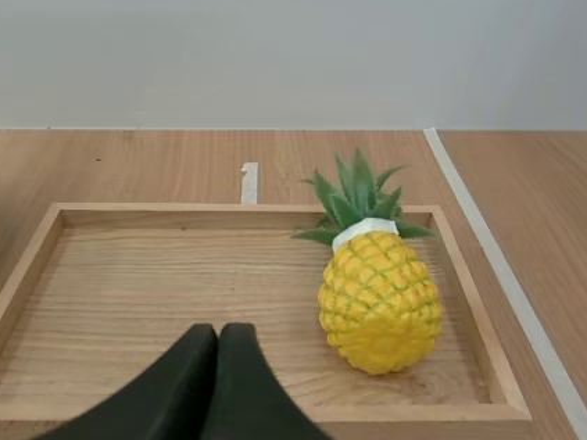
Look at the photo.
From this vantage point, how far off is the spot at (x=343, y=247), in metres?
Around 0.281 metres
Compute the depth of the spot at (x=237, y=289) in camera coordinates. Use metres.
Around 0.320 metres
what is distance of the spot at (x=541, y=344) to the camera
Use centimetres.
Around 30.3 centimetres
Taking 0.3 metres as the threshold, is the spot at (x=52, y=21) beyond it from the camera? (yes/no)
Yes
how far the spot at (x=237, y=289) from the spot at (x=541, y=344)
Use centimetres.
Around 17.4 centimetres
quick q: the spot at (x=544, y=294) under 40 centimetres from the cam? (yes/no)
Yes
